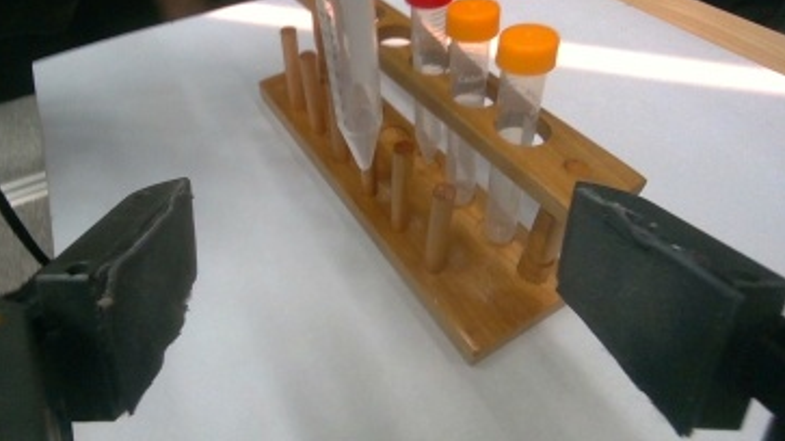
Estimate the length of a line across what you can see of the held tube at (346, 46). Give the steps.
True span ≈ 1.7 cm
Opposite edges: (324, 50), (378, 41)
Span in pixels = √((378 − 324)² + (50 − 41)²) = 55 px
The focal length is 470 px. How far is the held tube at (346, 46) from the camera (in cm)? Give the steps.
Depth = focal length × true span ÷ span in pixels = 470 × 1.7 ÷ 55 = 14.5 cm
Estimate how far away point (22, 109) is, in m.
1.435
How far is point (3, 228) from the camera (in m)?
1.119
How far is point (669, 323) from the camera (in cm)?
6.7
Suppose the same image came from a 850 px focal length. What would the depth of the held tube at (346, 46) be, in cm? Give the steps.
Depth = focal length × true span ÷ span in pixels = 850 × 1.7 ÷ 55 = 26.3 cm
